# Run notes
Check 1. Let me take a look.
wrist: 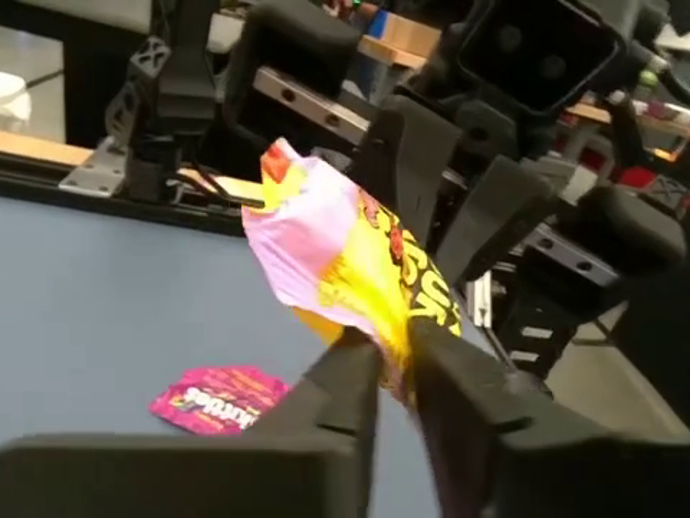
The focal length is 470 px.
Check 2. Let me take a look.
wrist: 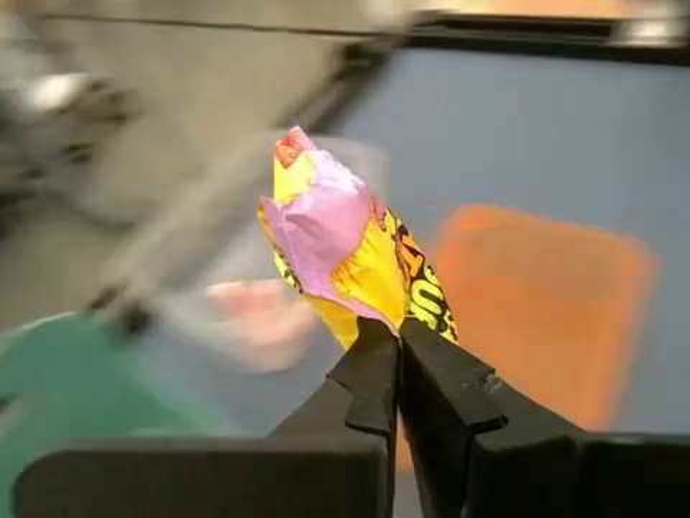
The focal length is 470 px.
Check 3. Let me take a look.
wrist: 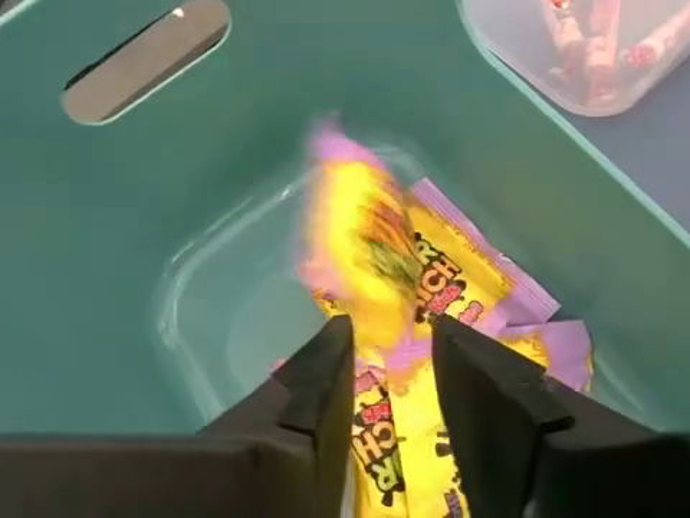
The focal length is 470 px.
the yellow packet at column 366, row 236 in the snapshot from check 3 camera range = 16.5 cm.
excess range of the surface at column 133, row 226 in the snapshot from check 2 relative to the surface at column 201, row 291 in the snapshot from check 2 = 157.9 cm.
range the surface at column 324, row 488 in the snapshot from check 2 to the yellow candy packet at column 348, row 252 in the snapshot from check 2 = 7.3 cm.
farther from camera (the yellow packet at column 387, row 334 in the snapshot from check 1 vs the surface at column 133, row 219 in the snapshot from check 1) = The surface at column 133, row 219 in the snapshot from check 1.
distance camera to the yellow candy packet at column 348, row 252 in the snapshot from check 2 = 10.5 cm.
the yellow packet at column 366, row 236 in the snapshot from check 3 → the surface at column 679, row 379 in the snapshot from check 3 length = 11.7 cm.
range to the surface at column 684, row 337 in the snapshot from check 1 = 198.0 cm.
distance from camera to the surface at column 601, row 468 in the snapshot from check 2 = 3.4 cm.
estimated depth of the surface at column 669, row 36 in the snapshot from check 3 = 20.7 cm.
